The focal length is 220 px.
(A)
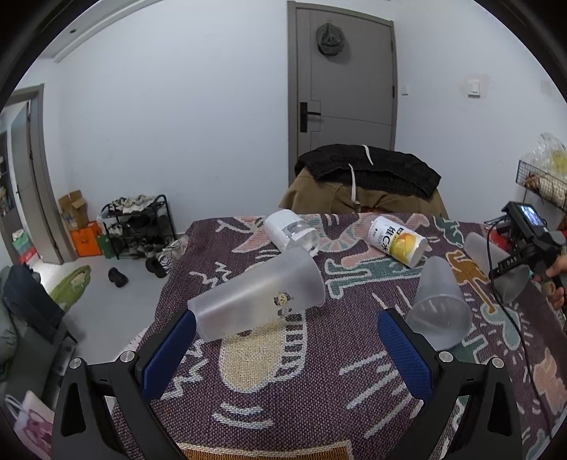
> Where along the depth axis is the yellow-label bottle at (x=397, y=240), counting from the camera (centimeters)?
around 35.0 centimeters
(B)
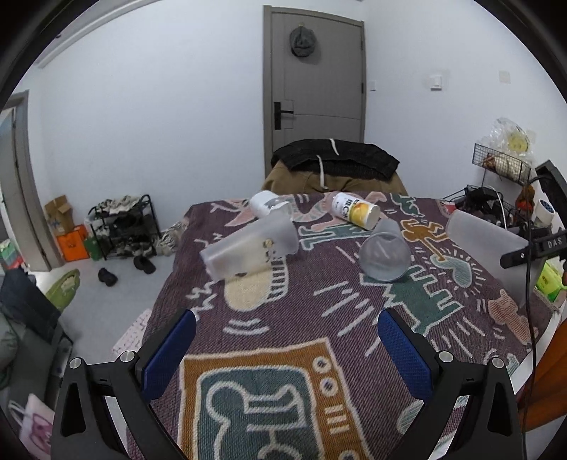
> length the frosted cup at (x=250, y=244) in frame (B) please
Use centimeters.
around 15.9 centimeters
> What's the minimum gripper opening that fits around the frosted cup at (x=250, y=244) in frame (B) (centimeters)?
around 7.7 centimeters
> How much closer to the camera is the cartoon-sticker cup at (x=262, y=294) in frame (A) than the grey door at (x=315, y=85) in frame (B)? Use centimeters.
116.7 centimeters
